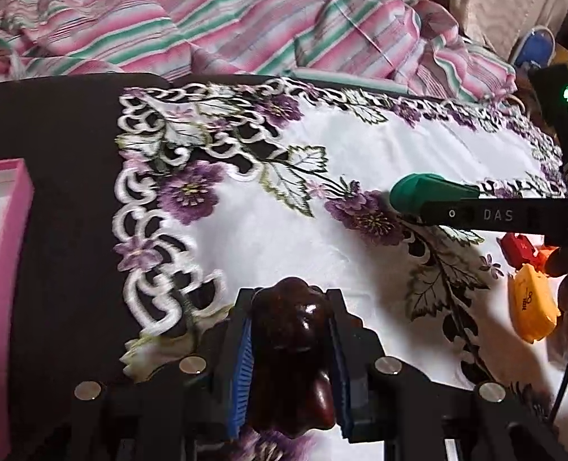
depth reading for pixel (40, 38) ... 395 millimetres.
more remote of pixel (378, 398) and pixel (139, 101) ... Pixel (139, 101).
3D distance between pixel (378, 398) and pixel (139, 101) ... 320 millimetres.
real distance pixel (63, 335) to pixel (187, 140) ... 183 millimetres.
pixel (63, 335) z distance from camera ... 147 millimetres.
straight-line distance pixel (326, 178) to pixel (40, 38) ... 516 millimetres.
pixel (187, 140) depth from viewpoint ... 272 millimetres.
